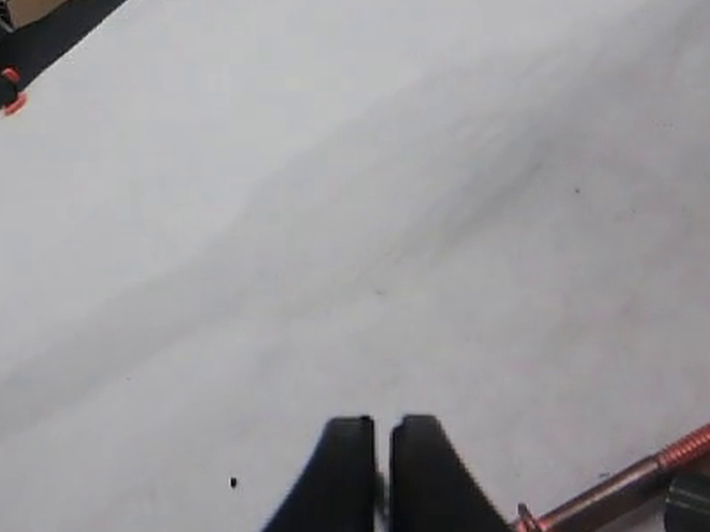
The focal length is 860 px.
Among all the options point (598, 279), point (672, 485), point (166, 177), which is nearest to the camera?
point (672, 485)

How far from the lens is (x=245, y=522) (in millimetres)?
284

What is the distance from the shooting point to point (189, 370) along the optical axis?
0.342 m

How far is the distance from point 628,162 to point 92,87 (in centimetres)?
36.8

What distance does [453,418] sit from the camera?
0.269 meters

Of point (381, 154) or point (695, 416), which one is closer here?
point (695, 416)

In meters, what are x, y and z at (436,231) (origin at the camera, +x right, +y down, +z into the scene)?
(0.031, -0.013, 0.323)

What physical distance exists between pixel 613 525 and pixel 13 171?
1.394 feet

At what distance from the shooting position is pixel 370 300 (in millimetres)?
317

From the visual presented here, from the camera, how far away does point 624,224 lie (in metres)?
0.283

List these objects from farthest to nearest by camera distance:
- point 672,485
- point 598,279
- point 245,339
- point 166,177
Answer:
1. point 166,177
2. point 245,339
3. point 598,279
4. point 672,485

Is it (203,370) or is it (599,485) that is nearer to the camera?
(599,485)

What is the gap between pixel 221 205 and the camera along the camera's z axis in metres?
0.401

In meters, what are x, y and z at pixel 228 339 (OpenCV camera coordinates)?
(-0.050, 0.029, 0.342)

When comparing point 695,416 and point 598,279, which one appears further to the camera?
point 598,279

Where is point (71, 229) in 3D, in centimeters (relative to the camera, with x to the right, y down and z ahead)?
(-14.6, -1.9, 45.1)

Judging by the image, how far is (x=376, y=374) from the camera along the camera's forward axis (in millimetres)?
295

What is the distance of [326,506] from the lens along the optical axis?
9.2 centimetres

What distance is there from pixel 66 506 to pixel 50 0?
1734 millimetres

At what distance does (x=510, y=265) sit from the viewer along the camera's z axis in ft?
0.970

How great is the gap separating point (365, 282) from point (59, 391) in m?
0.146
